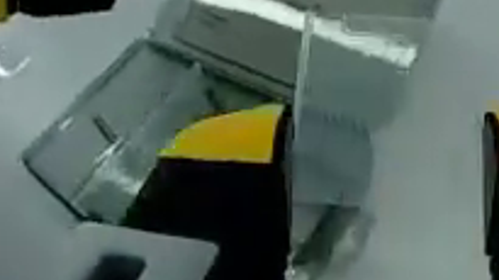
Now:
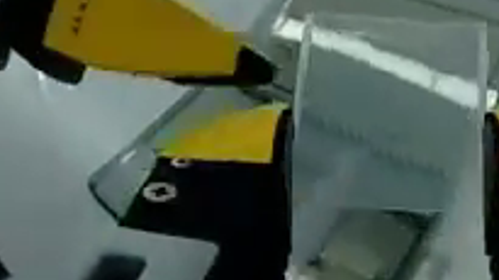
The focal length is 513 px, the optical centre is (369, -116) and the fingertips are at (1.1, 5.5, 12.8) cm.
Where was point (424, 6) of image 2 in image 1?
out of view
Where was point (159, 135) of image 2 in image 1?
[86, 106]
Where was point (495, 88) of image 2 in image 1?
[417, 41]
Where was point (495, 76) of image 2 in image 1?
[417, 28]
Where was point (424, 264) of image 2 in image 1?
[352, 223]
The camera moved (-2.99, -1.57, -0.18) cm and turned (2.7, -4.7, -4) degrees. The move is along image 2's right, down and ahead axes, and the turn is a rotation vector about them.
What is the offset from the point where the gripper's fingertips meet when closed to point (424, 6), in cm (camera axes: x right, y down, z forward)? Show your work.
In image 1: out of view, so can't triangulate
Estimated depth: about 32.4 cm
Right of the camera: about 3.6 cm
Down from the camera: about 7.9 cm
From the fingertips = (right, down, depth) - fingertips = (3.6, 7.9, 32.4) - (1.1, 5.5, 12.8) = (2.5, 2.4, 19.6) cm
Would the fingertips close on that exact spot? no
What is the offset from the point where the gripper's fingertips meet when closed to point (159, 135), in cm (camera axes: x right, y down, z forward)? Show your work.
In image 1: (86, 106)
Lens distortion: too large to triangulate
Estimated depth: about 25.4 cm
Right of the camera: about -12.2 cm
Down from the camera: about 14.6 cm
From the fingertips = (right, down, depth) - fingertips = (-12.2, 14.6, 25.4) - (1.1, 5.5, 12.8) = (-13.3, 9.1, 12.6) cm
Would the fingertips close on that exact spot? no
